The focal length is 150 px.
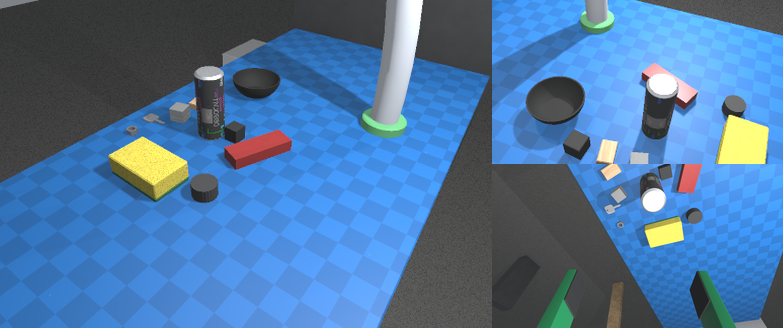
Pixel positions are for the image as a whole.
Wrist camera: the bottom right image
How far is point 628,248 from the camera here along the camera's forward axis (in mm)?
559

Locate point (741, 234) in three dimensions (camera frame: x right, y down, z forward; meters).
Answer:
(0.365, -0.040, 0.520)

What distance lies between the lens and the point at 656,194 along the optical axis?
0.972 feet

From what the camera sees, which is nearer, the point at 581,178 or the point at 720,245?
the point at 581,178

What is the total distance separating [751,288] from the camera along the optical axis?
0.721 meters

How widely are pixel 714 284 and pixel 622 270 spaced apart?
1.390m

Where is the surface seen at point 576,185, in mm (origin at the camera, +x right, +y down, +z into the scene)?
(-532, -529, 1275)

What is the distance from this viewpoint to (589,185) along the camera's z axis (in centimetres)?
41.4

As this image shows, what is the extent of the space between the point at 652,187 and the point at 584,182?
0.216 metres

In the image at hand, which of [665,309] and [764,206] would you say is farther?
[665,309]

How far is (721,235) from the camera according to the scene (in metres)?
0.523

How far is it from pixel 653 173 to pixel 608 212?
0.175 metres

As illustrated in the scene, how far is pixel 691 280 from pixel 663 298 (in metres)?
0.190

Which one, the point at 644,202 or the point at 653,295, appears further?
the point at 653,295

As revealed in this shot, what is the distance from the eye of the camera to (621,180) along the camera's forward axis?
1.332 ft

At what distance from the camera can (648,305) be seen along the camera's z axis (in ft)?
8.345

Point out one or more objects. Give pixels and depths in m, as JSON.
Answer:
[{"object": "key", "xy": [611, 208], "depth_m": 0.455}, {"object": "nut", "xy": [621, 222], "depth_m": 0.478}, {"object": "sponge", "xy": [664, 231], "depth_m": 0.465}, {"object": "can", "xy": [652, 193], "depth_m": 0.295}, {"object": "block", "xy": [665, 171], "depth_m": 0.366}, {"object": "cube", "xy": [619, 194], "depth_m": 0.399}]

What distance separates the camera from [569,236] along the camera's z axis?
162.4 centimetres
